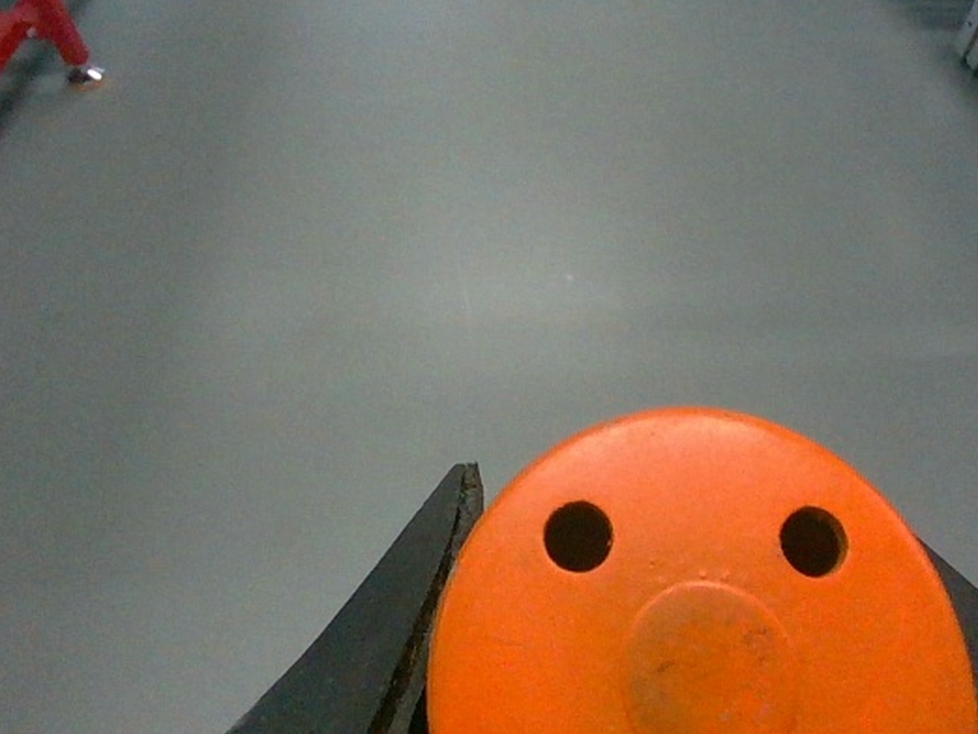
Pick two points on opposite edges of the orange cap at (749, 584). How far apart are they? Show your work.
Real span ≈ 4.4 cm
Endpoints: (450, 584), (939, 584)
Span in the image = 939 − 450 = 489 px
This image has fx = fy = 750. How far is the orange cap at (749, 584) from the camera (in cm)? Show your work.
Depth = focal length × real span ÷ span in the image = 750 × 4.4 ÷ 489 = 6.7 cm
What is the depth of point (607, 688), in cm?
6.0
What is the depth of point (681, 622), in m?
0.062
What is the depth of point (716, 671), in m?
0.060
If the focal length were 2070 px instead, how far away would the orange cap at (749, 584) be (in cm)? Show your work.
Depth = focal length × real span ÷ span in the image = 2070 × 4.4 ÷ 489 = 18.6 cm
